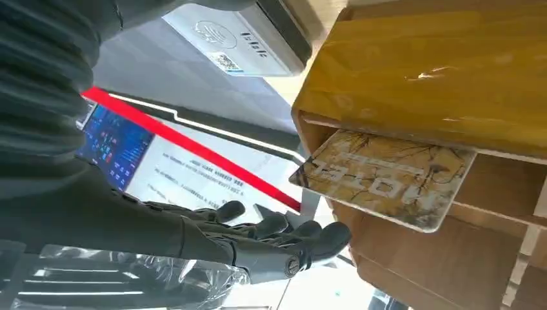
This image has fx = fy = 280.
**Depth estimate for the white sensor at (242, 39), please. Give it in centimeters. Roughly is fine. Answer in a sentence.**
The distance from the camera to the white sensor at (242, 39) is 18 cm.

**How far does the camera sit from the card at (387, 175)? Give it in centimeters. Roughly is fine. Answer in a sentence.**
Seen from the camera, the card at (387, 175) lies at a depth of 9 cm.

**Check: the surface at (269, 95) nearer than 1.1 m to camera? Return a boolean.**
False

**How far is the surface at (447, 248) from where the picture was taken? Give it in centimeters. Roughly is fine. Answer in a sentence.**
The surface at (447, 248) is at a depth of 18 cm.

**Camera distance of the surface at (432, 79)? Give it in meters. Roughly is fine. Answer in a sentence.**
Looking through the camera, the surface at (432, 79) is about 0.11 m away.

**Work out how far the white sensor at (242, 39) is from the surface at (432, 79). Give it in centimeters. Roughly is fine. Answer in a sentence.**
The distance of the white sensor at (242, 39) from the surface at (432, 79) is about 12 cm.

